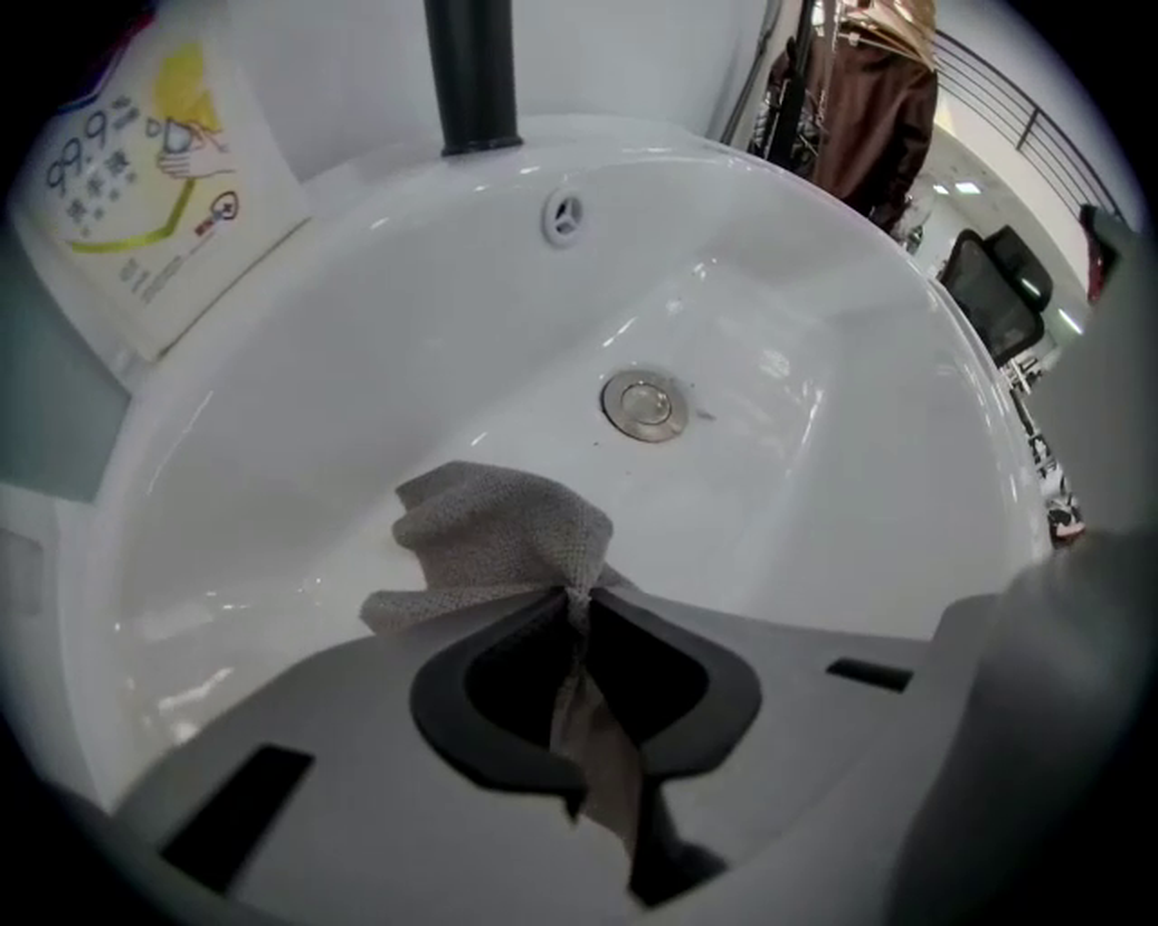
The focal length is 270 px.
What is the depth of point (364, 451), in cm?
11.0
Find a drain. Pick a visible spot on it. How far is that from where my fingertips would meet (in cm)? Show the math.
Where the fingertips would meet: at (596, 581), depth ≈ 11.0 cm
Drain: at (645, 404), depth ≈ 18.1 cm
Ahead = object depth - fingertip depth = 18.1 - 11.0 = 7.1 cm
Right of the fingertips ≈ 3.8 cm
Down from the fingertips ≈ -8.9 cm
Total distance = √(ahead² + right² + down²) = √(7.1² + 3.8² + (-8.9)²) = 12.0 cm
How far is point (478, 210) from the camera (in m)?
0.09
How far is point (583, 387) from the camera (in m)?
0.18
